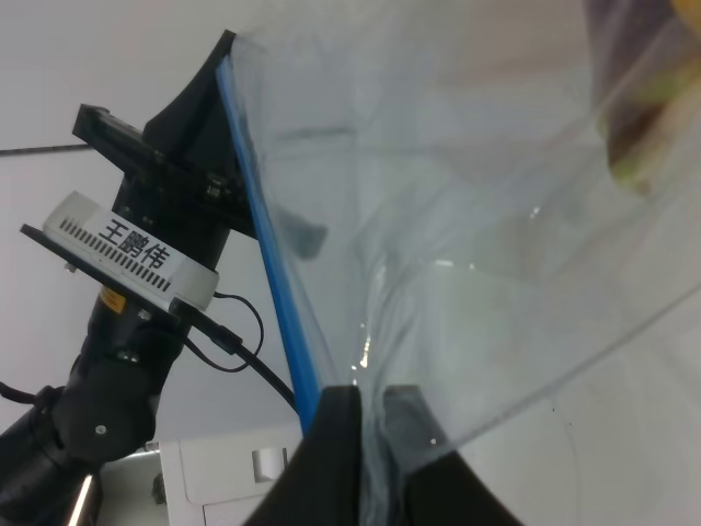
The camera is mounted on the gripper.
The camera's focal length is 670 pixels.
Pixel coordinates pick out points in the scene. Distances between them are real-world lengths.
distance between pixel x=240, y=469 and pixel x=223, y=465 ... 1.2in.
range to pixel x=140, y=33 ... 27.6in.
estimated depth of pixel x=44, y=136 ... 29.5in.
